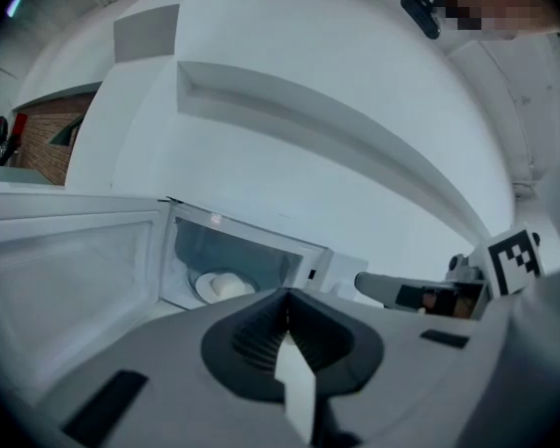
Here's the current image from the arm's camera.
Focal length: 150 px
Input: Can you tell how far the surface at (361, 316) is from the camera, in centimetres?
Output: 6.2
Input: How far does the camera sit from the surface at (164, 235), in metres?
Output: 0.252
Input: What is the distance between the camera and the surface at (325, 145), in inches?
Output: 21.8
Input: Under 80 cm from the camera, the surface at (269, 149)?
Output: yes
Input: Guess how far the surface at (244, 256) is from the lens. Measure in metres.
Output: 0.529
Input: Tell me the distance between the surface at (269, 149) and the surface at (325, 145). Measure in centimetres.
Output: 23.5
